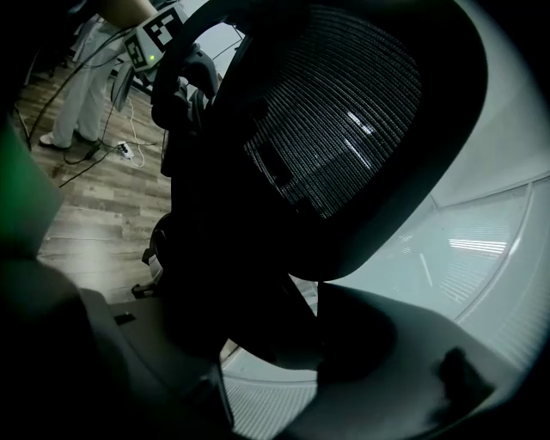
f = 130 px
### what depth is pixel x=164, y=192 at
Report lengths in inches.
Somewhere near 40.5 inches.

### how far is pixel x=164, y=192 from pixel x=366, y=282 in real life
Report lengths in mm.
Somewhere around 1964 millimeters.

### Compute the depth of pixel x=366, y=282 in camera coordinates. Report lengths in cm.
83.8 centimeters or so.

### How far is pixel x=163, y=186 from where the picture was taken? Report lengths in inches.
That's 41.5 inches.

